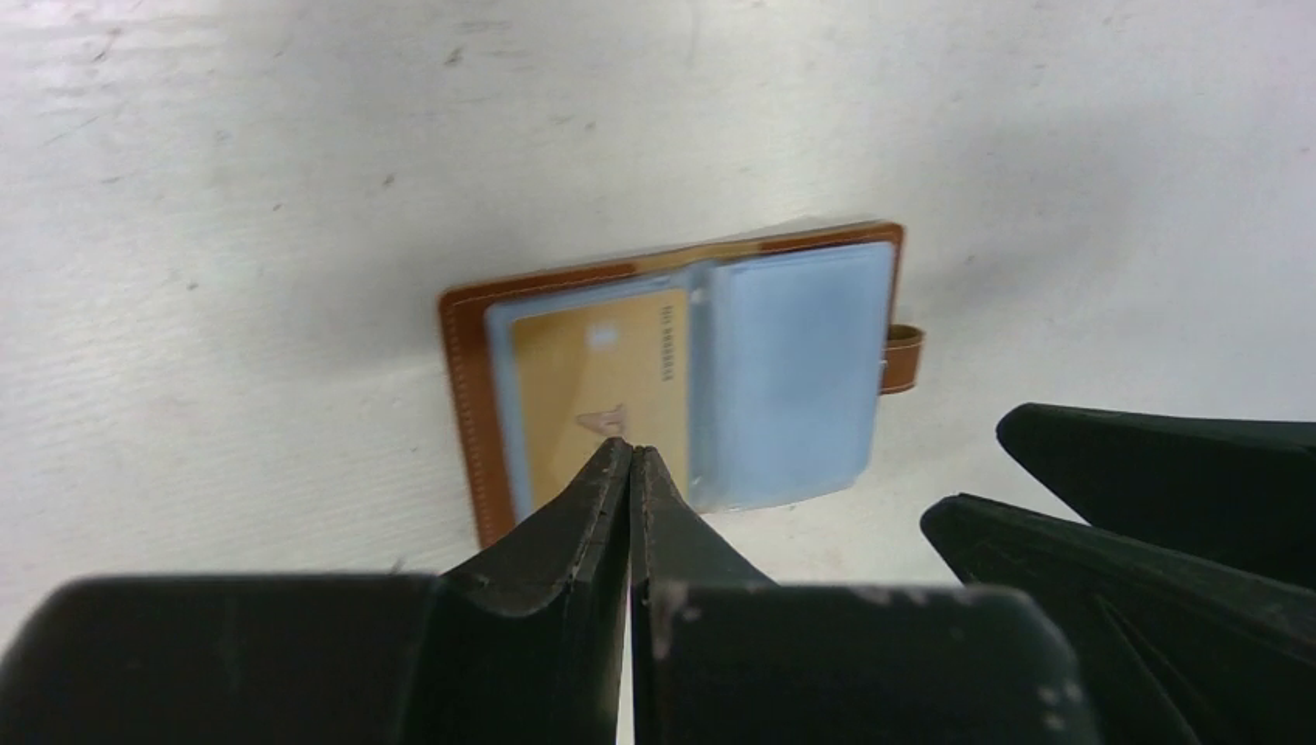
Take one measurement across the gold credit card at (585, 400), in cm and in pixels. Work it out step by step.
Actual size ≈ 5.3 cm
Edge pixels: (522, 409), (686, 388)
Size in the image = √((686 − 522)² + (409 − 388)²) = 165 px
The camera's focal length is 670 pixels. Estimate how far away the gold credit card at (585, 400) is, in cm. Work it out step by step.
Distance from the camera = focal length × actual size / size in the image = 670 × 5.3 / 165 = 21.5 cm
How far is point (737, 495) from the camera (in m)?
0.253
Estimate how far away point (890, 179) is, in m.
0.232
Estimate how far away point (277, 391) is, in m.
0.177
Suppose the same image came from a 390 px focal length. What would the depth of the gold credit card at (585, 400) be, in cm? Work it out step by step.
Distance from the camera = focal length × actual size / size in the image = 390 × 5.3 / 165 = 12.5 cm
